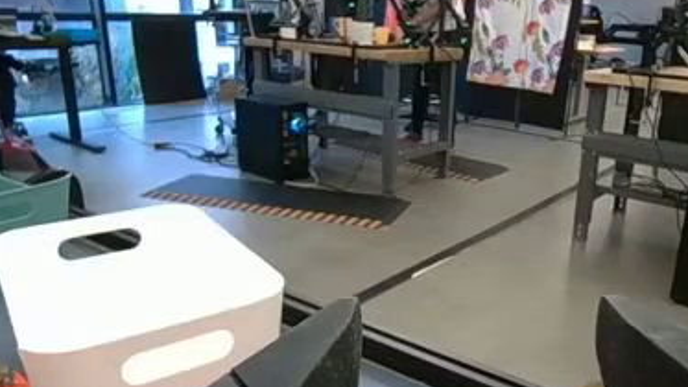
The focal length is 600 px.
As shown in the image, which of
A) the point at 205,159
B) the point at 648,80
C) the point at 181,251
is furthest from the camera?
the point at 205,159

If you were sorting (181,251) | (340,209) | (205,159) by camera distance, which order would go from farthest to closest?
(205,159), (340,209), (181,251)

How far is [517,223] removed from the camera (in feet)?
9.651

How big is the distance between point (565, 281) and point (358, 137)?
6.861 ft

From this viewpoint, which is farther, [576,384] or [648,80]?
[648,80]

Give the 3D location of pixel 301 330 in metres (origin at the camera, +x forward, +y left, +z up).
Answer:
(0.090, 0.006, -0.020)

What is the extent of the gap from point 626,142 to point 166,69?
143.28 inches

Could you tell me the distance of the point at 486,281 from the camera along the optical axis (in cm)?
233.2

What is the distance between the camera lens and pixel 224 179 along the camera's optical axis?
3506 millimetres

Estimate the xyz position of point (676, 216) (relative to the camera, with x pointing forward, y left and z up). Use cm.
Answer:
(311.7, -184.9, -12.2)

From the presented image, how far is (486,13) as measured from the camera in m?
3.086

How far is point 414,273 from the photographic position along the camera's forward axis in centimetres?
237.5

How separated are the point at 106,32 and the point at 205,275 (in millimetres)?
4770

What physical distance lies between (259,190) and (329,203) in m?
0.412

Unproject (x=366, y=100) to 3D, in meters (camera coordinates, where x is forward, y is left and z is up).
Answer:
(3.497, -0.139, 0.530)

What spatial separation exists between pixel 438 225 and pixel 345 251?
1.790 ft

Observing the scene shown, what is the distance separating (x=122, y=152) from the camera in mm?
3967

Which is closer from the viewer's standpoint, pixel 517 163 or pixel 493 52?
pixel 493 52

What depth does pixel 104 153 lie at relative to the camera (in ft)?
12.773

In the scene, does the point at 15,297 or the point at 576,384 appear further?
the point at 576,384

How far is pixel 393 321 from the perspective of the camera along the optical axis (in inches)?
79.58

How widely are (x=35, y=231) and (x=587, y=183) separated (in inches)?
101.24

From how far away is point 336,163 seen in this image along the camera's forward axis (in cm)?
394.7
